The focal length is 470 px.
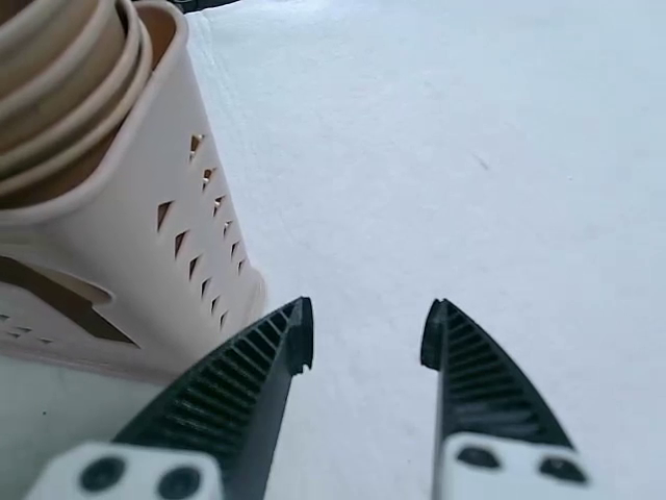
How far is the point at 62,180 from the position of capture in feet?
0.341

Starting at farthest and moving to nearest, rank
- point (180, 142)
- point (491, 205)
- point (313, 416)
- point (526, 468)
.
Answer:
point (491, 205)
point (313, 416)
point (180, 142)
point (526, 468)

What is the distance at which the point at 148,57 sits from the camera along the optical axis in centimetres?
11.7

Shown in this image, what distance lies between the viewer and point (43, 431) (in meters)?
0.227

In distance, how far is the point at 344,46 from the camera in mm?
358

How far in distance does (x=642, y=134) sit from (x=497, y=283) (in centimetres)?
14.9

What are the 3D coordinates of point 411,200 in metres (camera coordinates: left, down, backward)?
(-0.051, -0.026, -0.285)

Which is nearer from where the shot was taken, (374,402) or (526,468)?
(526,468)

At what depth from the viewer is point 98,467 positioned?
0.073 meters

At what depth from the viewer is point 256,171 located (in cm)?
30.2

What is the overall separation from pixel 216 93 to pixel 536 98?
0.726ft

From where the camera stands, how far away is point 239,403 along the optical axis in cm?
9.4

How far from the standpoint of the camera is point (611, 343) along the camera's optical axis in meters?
0.235

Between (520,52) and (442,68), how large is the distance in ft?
0.193

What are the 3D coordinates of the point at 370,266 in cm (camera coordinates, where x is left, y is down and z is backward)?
(-2.4, 1.3, -26.3)

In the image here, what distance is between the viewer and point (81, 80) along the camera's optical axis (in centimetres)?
10.2

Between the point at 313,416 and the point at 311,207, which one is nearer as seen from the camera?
the point at 313,416

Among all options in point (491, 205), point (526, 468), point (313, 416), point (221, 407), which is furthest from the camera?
point (491, 205)

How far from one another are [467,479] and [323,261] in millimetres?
201

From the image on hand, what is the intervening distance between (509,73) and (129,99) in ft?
0.972

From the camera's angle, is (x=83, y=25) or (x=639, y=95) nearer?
(x=83, y=25)

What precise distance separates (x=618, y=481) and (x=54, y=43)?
0.839ft

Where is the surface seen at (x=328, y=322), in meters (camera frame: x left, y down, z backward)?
(0.000, 0.042, -0.248)
